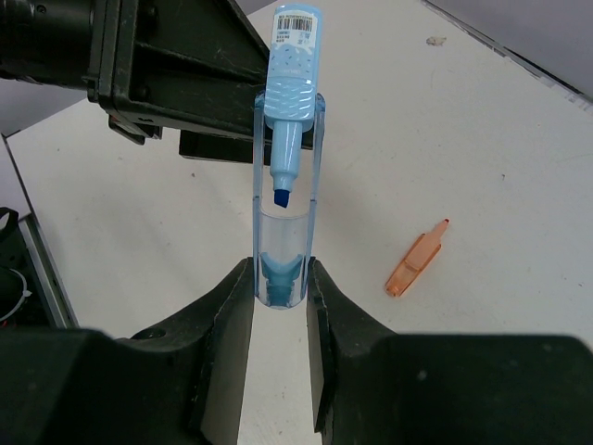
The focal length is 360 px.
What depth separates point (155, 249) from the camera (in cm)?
45.5

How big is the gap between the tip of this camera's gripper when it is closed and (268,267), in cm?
1.1

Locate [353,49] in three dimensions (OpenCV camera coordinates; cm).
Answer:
(9.2, -29.0, 58.6)

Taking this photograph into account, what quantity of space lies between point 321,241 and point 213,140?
232 mm

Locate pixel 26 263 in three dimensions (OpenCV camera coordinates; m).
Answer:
(-0.342, 0.045, 0.454)

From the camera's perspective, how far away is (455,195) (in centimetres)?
45.3

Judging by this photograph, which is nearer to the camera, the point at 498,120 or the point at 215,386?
the point at 215,386

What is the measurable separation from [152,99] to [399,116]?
0.44m

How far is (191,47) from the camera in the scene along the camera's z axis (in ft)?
0.47

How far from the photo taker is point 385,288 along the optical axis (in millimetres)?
408

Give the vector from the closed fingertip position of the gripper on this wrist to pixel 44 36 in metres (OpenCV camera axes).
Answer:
(-0.105, -0.101, 0.009)

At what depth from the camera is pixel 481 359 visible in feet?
0.11

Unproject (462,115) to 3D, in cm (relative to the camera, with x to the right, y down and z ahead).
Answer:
(23.4, -15.9, 50.8)

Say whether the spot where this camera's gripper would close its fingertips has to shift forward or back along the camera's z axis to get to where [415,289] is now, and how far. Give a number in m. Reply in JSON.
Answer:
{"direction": "forward", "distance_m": 0.256}

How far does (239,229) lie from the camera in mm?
457

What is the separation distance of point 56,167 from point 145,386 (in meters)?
0.60

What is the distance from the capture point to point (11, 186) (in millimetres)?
517

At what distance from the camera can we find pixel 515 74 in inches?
21.05

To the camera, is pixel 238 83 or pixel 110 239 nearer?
pixel 238 83

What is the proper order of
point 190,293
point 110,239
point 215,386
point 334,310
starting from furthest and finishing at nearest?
point 110,239 → point 190,293 → point 334,310 → point 215,386

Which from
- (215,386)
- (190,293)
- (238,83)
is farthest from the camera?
(190,293)

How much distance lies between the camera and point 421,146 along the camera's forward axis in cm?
49.1

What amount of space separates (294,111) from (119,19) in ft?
0.23

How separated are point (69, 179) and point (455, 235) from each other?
1.737ft

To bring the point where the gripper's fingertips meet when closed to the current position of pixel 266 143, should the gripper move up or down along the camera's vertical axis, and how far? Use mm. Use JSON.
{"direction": "up", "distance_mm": 50}

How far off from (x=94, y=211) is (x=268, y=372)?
31.8 centimetres

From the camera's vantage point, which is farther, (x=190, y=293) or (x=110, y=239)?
(x=110, y=239)
